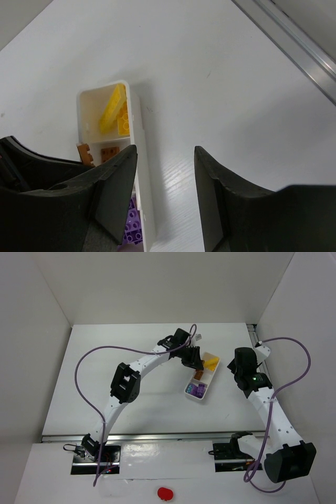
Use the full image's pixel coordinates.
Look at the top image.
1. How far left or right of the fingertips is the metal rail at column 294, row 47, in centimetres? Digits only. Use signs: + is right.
+19.8
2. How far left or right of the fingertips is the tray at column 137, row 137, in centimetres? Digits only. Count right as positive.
-5.0
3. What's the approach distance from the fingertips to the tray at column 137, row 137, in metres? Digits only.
0.112
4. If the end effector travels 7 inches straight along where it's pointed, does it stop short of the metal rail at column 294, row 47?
Yep.
